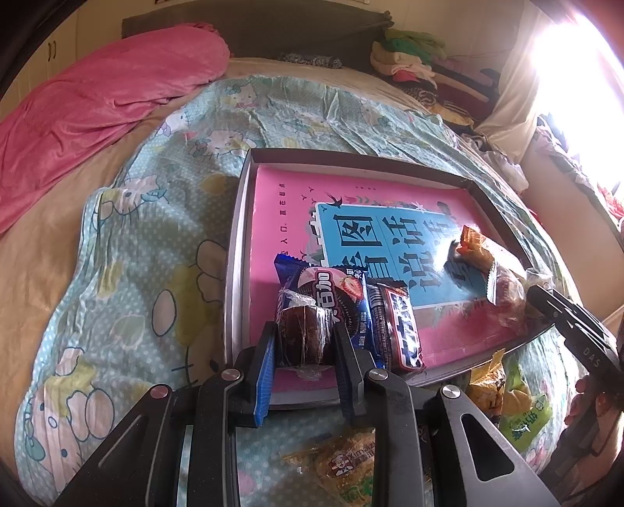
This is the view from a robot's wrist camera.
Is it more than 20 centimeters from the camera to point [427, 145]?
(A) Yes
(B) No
A
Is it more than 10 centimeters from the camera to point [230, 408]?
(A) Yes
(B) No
B
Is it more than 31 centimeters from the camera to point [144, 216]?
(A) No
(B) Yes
A
